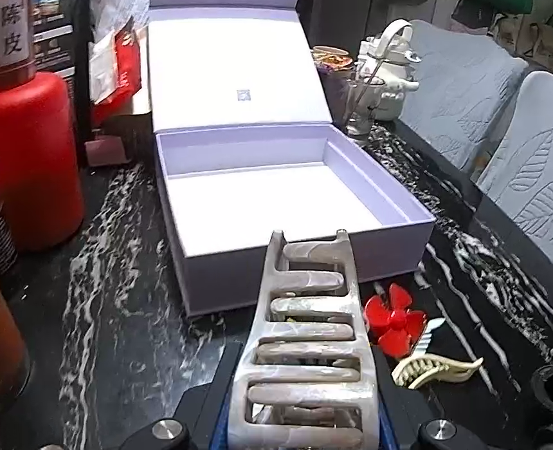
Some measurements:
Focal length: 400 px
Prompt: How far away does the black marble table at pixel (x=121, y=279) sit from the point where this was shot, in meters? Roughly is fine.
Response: 0.32

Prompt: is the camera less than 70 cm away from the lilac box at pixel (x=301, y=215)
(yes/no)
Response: Yes

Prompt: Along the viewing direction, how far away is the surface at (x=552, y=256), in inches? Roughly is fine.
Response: 19

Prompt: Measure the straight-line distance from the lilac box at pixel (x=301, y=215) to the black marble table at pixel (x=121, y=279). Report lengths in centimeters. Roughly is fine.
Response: 20

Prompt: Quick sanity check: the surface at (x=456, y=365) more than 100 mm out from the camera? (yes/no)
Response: Yes

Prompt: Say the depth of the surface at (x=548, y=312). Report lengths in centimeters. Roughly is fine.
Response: 33

